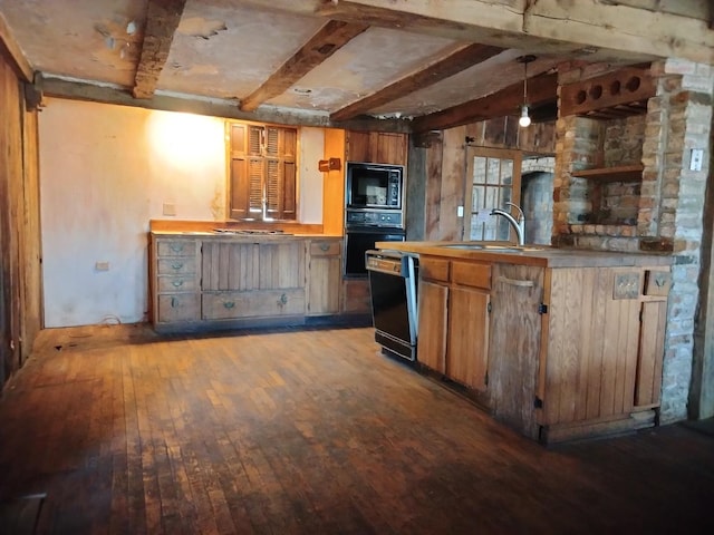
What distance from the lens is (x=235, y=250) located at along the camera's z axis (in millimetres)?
5117

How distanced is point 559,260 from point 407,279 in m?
1.31

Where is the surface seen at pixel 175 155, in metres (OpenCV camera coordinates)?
(-1.89, -1.17, 5.38)

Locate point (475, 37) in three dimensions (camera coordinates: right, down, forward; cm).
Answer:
(60, -116, 260)

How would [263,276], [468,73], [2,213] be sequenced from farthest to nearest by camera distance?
1. [263,276]
2. [468,73]
3. [2,213]

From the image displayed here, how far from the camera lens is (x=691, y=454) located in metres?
2.64

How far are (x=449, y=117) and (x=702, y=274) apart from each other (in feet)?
9.50

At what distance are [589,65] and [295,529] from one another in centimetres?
316

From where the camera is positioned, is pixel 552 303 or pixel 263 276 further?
pixel 263 276

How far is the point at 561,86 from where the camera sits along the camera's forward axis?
352cm

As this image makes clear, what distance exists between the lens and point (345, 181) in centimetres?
553

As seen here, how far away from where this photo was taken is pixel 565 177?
3.55 m

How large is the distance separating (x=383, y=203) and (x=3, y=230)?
3.53 m

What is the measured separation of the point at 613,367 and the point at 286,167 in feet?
13.4

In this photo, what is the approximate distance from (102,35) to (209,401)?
244 centimetres

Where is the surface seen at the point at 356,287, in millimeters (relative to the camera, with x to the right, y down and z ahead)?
(-6, 214, 5660)

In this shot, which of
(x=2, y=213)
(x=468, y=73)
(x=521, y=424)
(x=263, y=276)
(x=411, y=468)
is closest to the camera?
(x=411, y=468)

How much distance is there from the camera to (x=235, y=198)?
562 cm

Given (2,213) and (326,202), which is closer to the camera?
(2,213)

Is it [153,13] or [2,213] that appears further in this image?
[2,213]

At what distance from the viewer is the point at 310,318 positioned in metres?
5.57

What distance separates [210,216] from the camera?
557 cm

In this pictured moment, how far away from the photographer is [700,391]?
121 inches
